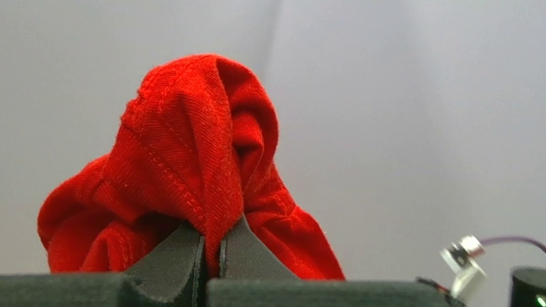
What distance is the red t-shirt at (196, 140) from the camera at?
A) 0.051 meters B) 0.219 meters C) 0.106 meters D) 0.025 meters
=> C)
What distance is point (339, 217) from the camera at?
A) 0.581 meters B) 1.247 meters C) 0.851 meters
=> C)
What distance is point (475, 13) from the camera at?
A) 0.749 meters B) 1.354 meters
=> A)
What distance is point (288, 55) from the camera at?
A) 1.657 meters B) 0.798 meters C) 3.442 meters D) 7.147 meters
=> B)
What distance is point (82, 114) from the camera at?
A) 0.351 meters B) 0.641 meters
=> B)
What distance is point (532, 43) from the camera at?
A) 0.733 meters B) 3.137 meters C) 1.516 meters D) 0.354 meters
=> A)
